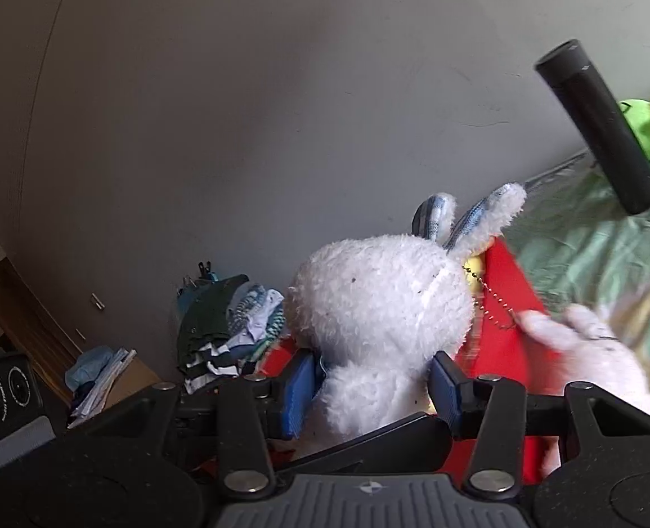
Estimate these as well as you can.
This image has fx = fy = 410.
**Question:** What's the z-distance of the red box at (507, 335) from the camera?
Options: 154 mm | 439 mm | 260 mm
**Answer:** 260 mm

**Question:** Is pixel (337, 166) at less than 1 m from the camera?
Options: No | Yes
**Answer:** Yes

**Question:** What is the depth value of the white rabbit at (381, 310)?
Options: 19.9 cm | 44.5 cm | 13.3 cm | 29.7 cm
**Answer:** 13.3 cm

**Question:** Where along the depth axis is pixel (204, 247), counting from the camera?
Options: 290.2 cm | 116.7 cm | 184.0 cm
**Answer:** 116.7 cm

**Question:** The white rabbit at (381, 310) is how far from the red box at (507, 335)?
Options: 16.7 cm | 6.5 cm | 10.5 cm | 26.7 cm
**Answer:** 16.7 cm

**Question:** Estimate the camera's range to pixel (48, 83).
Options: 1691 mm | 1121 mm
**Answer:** 1121 mm

